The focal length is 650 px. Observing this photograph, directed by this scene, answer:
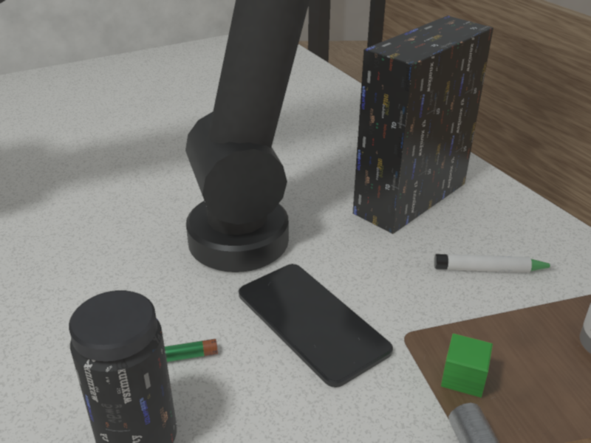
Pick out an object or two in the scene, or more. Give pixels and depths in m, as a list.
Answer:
- jar (123, 368): 0.429 m
- battery (191, 350): 0.578 m
- box (417, 119): 0.676 m
- phone (315, 325): 0.610 m

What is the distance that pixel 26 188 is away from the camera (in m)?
0.818

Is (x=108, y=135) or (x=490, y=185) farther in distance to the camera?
(x=108, y=135)

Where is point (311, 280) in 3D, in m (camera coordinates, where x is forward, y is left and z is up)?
(0.663, -0.016, -0.060)

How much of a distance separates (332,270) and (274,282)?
68 millimetres

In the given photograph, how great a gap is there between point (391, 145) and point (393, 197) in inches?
2.45

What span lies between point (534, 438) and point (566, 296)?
19.1cm

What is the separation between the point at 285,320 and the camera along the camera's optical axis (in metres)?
0.616

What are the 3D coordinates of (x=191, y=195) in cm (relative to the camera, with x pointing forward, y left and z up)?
(80.8, 12.9, 3.3)

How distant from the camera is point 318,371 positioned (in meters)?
0.565

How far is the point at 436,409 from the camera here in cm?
54.1

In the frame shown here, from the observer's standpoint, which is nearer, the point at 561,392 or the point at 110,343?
the point at 110,343

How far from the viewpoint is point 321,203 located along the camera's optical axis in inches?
31.28

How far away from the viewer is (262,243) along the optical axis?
26.48 inches

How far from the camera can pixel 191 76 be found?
1115mm

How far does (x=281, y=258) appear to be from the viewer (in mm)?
706

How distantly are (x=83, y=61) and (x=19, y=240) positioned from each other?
1.770ft

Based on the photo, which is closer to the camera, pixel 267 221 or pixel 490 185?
pixel 267 221
